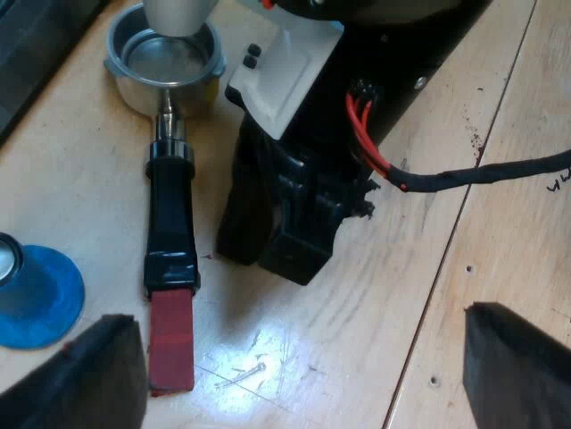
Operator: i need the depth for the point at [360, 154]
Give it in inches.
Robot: 8.3 inches
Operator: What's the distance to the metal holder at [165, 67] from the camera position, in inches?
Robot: 12.3 inches
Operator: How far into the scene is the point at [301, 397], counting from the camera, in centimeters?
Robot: 28.2 centimeters
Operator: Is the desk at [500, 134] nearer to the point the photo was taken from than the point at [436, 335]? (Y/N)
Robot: N
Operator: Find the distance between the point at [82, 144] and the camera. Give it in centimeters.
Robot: 30.4 centimeters
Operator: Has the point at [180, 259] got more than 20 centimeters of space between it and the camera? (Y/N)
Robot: Y
